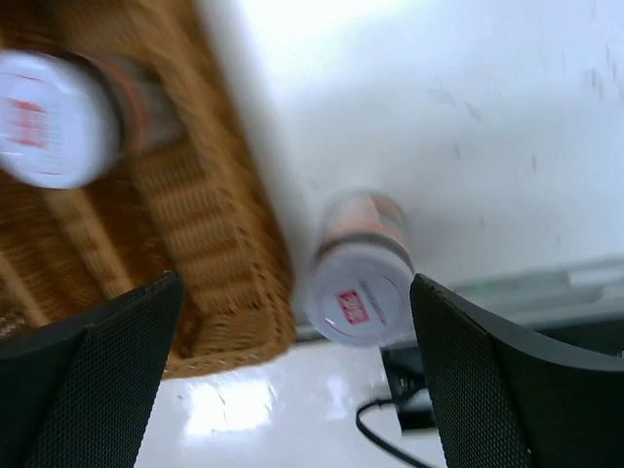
Operator: Check whether the distance from the camera to the spot at pixel <179, 451> exceeds 200 millimeters. Write 1 for yes and 0 for no.
Robot: 1
Operator: Guess how far the spot at pixel <41, 117> is from the lens. Roughly is fine.
Robot: 175 millimeters
Operator: Would you say the spot at pixel <157, 448> sits under 310 millimeters away from the camera? Write 1 for yes and 0 for no.
Robot: 0
Operator: If you measured straight from the spot at pixel <179, 451> to the spot at pixel <580, 222> with a ruler, what would you get? Roughly is fine.
Robot: 460 millimeters
Operator: What's the range from the camera to the spot at pixel <255, 372>? Roughly is fine.
Robot: 364 millimeters
